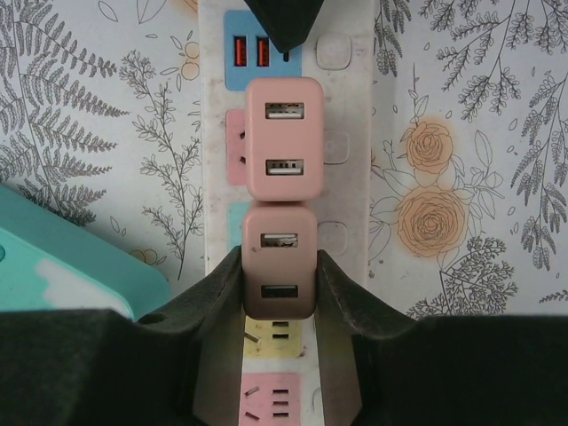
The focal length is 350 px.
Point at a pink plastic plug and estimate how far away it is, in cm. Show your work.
Location: (282, 106)
Edge pixels: (284, 78), (284, 201)
Apparent size = 201 - 78 = 123 px
Actual size: about 3.9 cm
Depth = focal length * actual size / apparent size = 350 * 3.9 / 123 = 11.1 cm
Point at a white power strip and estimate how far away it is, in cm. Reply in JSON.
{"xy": [338, 46], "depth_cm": 15.3}
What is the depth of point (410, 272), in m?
0.199
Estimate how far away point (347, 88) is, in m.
0.156
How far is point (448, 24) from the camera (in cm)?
18.3
